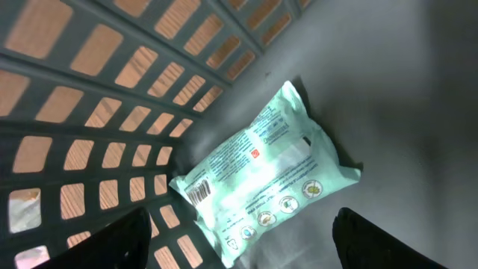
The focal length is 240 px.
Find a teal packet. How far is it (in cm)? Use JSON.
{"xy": [271, 170], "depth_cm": 16.3}
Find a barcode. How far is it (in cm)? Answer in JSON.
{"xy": [199, 193], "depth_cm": 18.9}
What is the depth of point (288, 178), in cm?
16.1
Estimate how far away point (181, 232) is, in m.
0.195
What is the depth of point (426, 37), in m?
0.157
